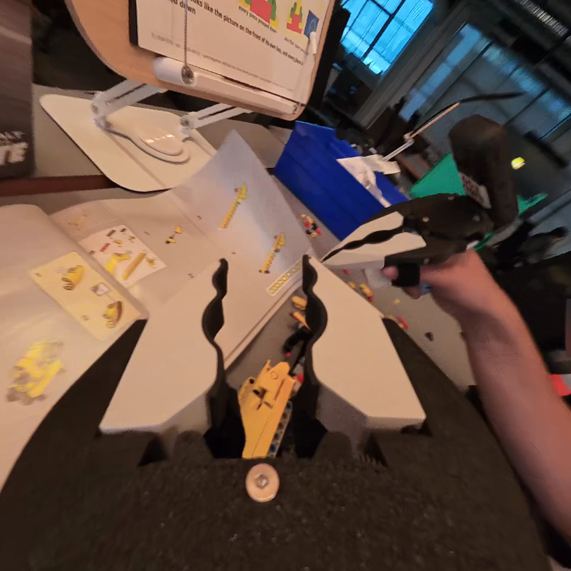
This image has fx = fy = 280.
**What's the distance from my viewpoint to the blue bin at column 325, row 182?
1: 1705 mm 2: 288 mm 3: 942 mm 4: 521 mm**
4

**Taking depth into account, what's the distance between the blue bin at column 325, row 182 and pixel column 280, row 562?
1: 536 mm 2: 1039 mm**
1

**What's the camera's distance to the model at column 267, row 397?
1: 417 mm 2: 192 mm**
2

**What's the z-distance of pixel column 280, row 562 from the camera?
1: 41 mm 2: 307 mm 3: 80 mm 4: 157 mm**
1

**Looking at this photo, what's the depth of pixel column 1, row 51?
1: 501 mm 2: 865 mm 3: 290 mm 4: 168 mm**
4

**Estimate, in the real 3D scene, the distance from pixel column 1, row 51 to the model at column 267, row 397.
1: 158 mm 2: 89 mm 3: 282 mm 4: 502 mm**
3

